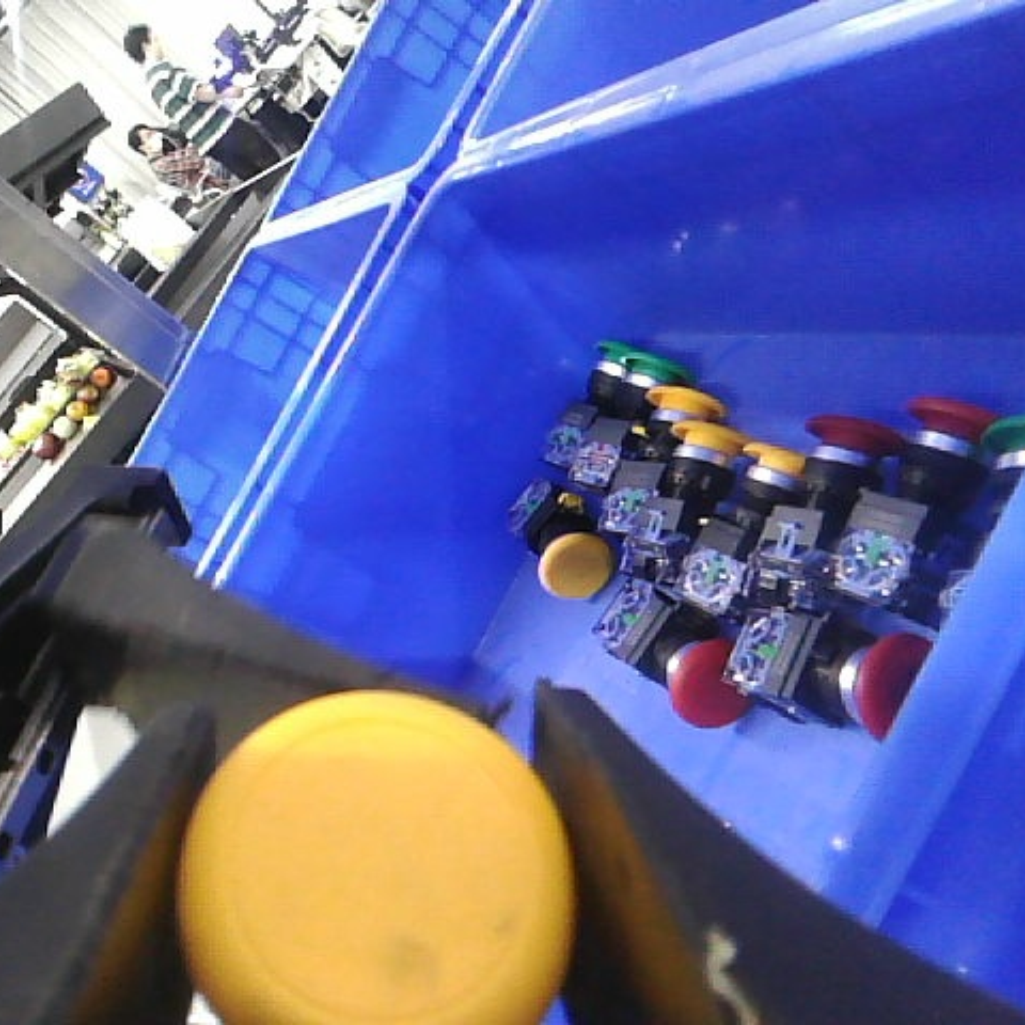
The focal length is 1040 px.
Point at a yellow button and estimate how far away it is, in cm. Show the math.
Pixel: (376, 876)
Edges: (182, 858), (569, 858)
Span in pixels = 569 − 182 = 387 px
True span ≈ 3.3 cm
Distance from the camera = focal length × true span / span in pixels = 1040 × 3.3 / 387 = 8.9 cm
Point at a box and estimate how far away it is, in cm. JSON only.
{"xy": [810, 218], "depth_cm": 39.4}
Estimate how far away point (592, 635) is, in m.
0.513
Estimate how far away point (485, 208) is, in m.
0.545
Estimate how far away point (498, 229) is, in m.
0.557
